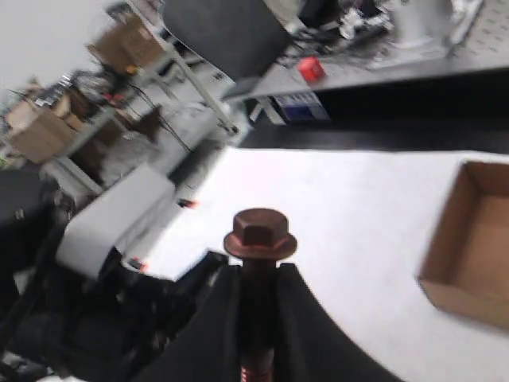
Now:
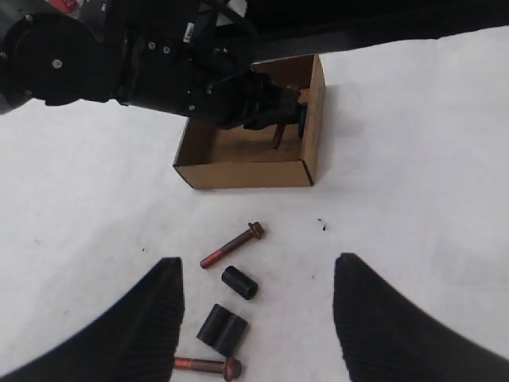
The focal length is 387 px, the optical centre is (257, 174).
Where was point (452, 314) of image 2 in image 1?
out of view
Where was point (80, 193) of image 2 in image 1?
hidden
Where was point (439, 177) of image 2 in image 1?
out of view
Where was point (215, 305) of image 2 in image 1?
out of view
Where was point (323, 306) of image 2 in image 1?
out of view
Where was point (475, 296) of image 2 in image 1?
out of view
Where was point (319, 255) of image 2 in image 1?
out of view
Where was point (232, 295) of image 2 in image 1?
out of view
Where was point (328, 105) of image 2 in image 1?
out of view
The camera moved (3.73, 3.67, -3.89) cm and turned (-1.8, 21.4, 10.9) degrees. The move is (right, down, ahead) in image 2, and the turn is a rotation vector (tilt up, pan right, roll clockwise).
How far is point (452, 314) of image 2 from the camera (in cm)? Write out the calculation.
Same point in image 1: out of view, so can't triangulate
Depth ≈ 31.0 cm
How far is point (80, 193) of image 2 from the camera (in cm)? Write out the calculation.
Same point in image 1: hidden, so can't triangulate
Depth ≈ 51.8 cm
